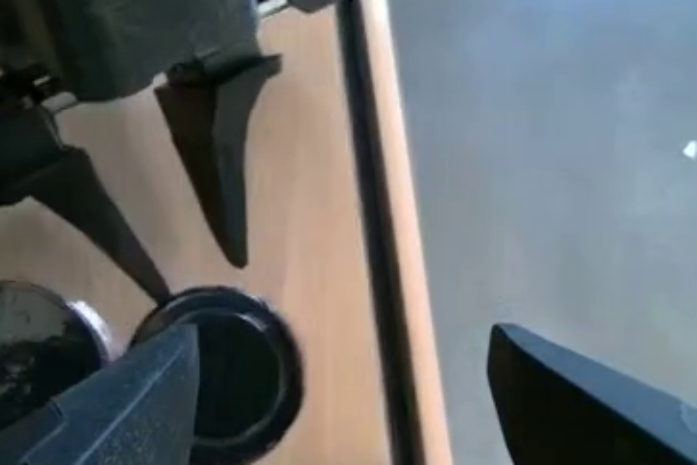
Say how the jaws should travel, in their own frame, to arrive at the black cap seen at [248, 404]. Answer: Left 0.020 meters / down 0.033 meters / forward 0.030 meters.
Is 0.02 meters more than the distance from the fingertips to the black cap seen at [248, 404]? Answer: No.
